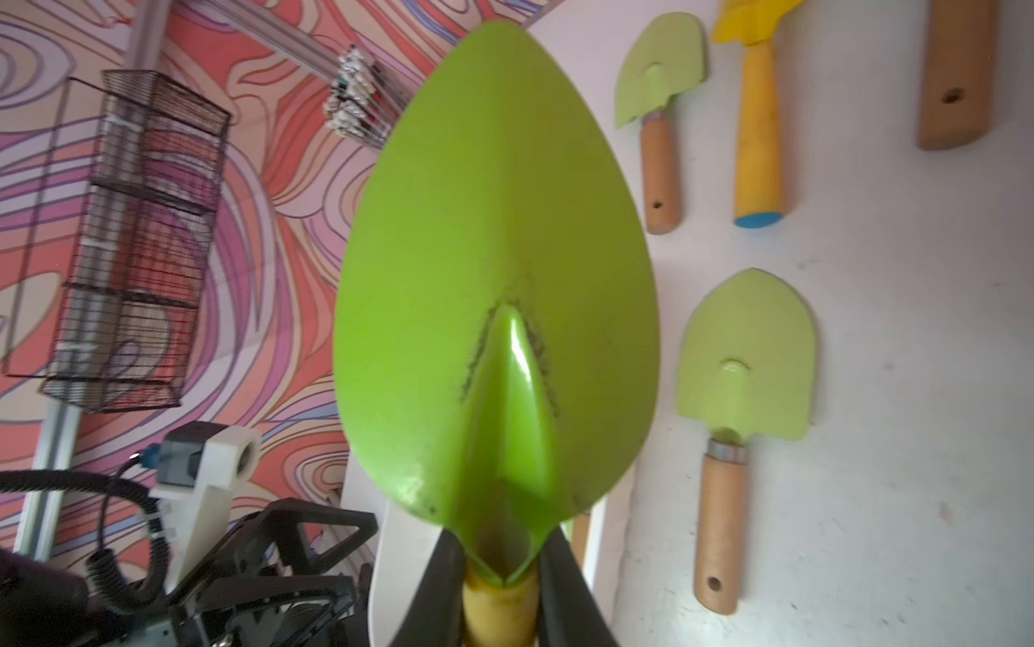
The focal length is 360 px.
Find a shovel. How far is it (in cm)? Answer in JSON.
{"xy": [748, 344], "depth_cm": 22.1}
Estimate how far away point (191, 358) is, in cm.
56.3
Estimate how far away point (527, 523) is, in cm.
7.0
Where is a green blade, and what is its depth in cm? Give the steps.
Pixel: (497, 351)
Opposite edges: (367, 469), (616, 165)
Span in pixels = √((616 - 367)² + (469 - 165)²) = 393 px
True span ≈ 7.7 cm
Distance from the camera = focal length × true span / span in pixels = 360 × 7.7 / 393 = 7.1 cm
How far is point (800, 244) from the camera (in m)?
0.218
